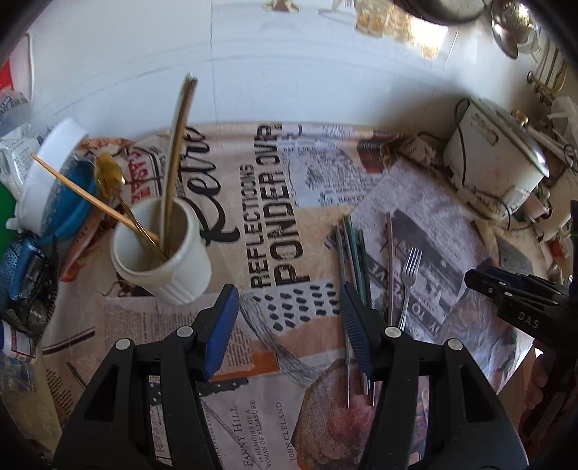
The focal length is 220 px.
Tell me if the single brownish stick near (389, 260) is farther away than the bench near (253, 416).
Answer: Yes.
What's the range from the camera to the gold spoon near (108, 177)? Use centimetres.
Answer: About 15.3 centimetres.
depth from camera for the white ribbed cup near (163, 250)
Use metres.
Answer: About 0.202 metres.
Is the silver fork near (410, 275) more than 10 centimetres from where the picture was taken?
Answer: Yes.
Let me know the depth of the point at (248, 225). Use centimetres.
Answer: About 29.7 centimetres.
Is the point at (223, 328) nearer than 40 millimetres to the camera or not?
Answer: No.
